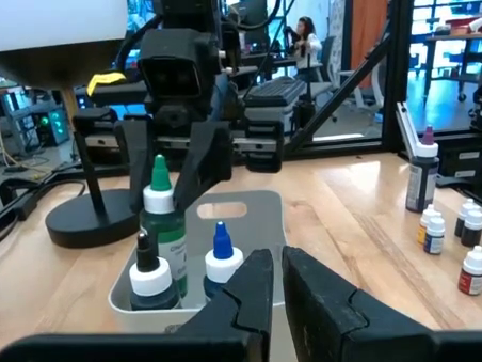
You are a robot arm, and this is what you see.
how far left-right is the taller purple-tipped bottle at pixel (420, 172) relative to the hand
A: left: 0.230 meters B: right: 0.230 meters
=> B
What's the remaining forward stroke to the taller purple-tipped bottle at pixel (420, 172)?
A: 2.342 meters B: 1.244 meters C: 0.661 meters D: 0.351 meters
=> D
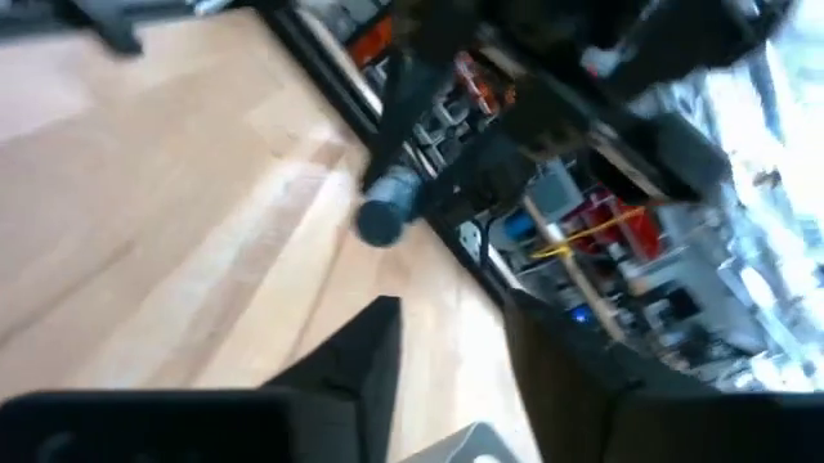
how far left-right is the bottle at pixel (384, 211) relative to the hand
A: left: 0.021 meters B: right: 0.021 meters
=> A
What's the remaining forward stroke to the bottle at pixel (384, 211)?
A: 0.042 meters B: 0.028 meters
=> A
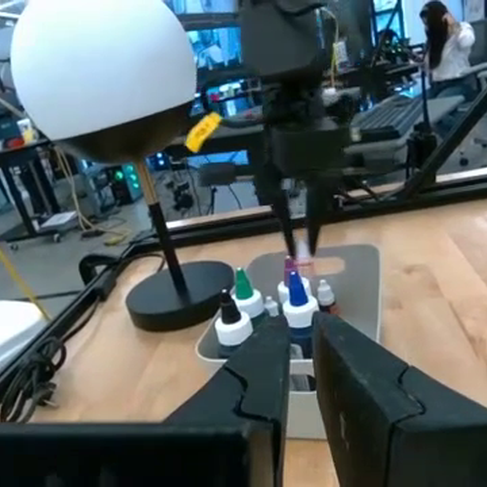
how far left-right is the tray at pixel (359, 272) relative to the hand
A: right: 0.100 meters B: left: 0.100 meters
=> A
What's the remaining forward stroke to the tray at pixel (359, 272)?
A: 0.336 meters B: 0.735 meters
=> A
